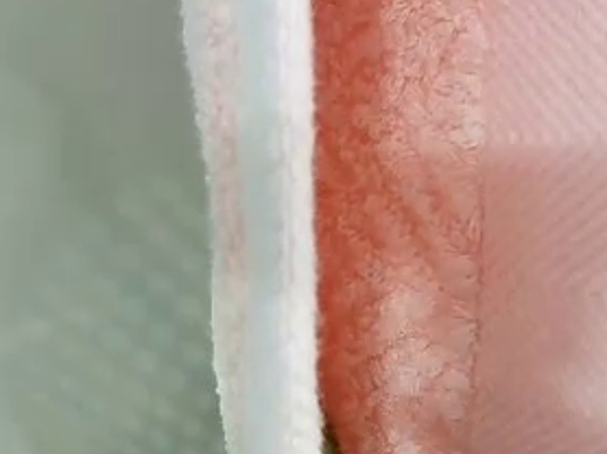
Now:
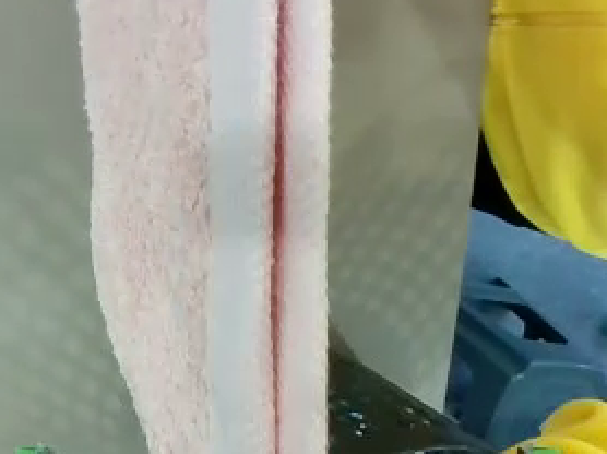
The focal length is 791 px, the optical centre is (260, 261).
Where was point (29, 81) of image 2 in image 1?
[127, 87]
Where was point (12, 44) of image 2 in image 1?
[107, 45]
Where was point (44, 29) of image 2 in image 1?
[143, 28]
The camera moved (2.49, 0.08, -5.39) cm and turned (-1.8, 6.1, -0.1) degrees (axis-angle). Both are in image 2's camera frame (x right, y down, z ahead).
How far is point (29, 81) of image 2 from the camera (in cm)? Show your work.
Same point in image 1: (127, 87)
Lens distortion: too large to triangulate
Depth by eye ~ 49.2 cm
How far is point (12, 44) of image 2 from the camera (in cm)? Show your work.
Same point in image 1: (107, 45)
Lens distortion: too large to triangulate
Depth by eye ~ 48.1 cm
